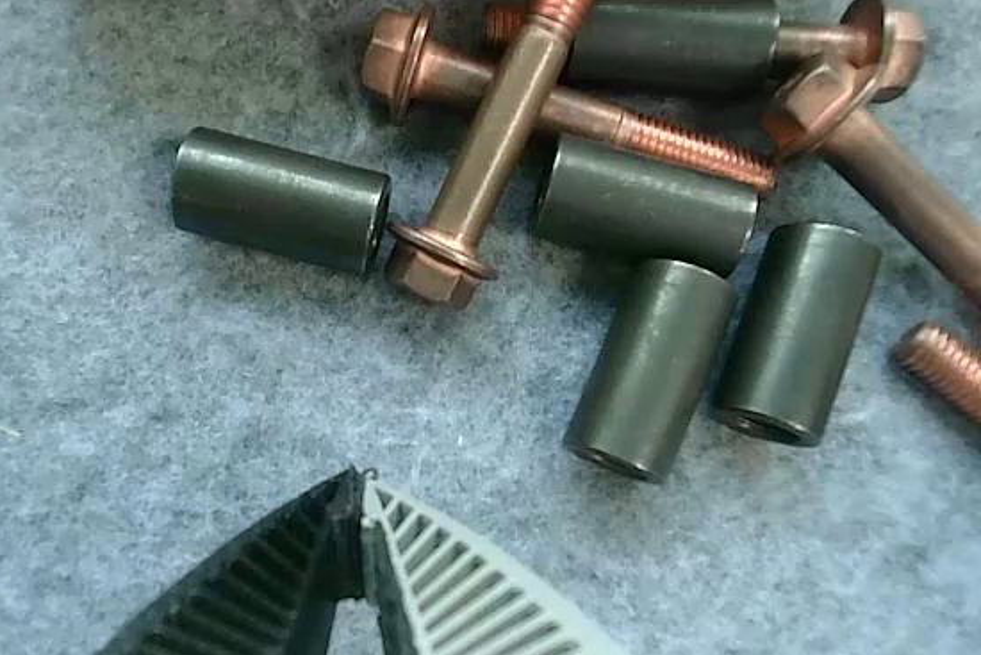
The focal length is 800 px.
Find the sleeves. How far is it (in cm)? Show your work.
Pixel: (280, 200)
Opposite edges: (264, 251), (290, 150)
Apparent size = √((290 - 264)² + (251 - 150)²) = 104 px
True size ≈ 1.7 cm
Depth = focal length × true size / apparent size = 800 × 1.7 / 104 = 13.1 cm
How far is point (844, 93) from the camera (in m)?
0.13
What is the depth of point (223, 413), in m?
0.14
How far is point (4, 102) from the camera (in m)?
0.14
